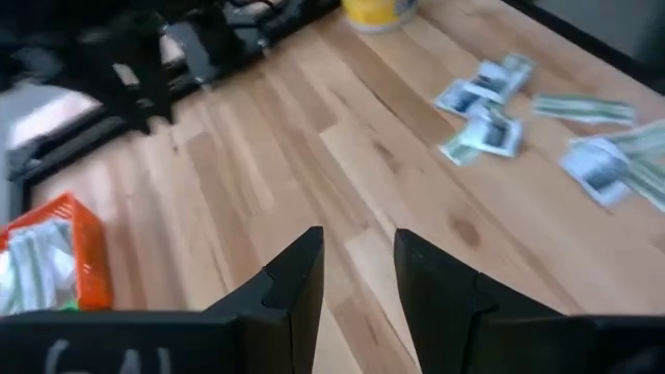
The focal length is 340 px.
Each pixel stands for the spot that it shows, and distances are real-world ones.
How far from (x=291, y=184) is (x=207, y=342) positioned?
368mm

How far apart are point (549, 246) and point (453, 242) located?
0.08 metres

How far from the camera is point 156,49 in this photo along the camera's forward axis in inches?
10.35

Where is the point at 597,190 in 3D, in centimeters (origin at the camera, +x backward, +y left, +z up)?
(-31.1, -24.6, -0.1)

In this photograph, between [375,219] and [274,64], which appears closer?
[375,219]

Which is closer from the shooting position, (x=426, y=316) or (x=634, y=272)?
(x=426, y=316)

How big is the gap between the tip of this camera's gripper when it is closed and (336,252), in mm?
242

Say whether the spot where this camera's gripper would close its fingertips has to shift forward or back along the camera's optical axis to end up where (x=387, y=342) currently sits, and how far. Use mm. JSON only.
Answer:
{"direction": "forward", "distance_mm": 187}

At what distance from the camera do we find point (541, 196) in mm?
323

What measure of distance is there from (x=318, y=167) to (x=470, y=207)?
0.570ft

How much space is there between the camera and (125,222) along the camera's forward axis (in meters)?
0.43

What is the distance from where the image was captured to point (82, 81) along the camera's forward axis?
9.60 inches

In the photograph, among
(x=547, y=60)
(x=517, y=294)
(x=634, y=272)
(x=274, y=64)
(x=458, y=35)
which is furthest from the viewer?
(x=274, y=64)

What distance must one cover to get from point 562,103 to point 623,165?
3.55 inches

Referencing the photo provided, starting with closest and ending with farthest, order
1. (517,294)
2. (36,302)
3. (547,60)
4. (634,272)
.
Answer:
(517,294)
(634,272)
(36,302)
(547,60)

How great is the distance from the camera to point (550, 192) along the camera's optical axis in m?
0.32

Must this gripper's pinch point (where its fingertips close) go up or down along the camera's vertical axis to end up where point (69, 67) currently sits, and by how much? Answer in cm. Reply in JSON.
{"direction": "up", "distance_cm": 10.6}

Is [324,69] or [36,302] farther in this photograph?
[324,69]

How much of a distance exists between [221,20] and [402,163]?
1.090ft

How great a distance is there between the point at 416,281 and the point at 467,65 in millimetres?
406

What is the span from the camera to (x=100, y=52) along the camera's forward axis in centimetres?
24.2

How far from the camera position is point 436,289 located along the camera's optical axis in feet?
0.24

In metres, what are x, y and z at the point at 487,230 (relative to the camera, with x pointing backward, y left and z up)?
(-0.321, -0.147, -0.039)

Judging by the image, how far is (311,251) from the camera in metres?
0.09

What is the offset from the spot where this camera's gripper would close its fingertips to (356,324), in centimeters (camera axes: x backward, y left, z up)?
(-20.0, -1.0, -10.5)

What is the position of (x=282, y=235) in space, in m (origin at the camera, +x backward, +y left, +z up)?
(-0.371, 0.058, -0.050)

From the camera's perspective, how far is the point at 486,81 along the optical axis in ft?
1.29
